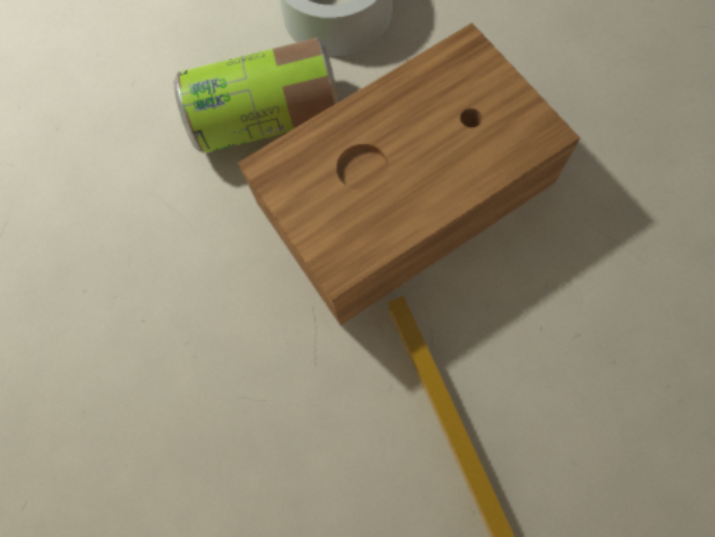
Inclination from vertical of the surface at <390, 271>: 0°
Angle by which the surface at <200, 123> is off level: 53°
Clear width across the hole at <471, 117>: 1.6 centimetres
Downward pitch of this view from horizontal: 71°
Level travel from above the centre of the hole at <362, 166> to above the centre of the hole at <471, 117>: 8.7 centimetres
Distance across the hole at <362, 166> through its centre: 3.7 centimetres
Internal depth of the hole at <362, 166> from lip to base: 0.7 centimetres
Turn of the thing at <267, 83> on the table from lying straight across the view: 15°
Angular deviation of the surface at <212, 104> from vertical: 58°
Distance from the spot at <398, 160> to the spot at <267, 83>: 12.2 centimetres
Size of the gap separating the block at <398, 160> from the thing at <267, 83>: 1.5 centimetres
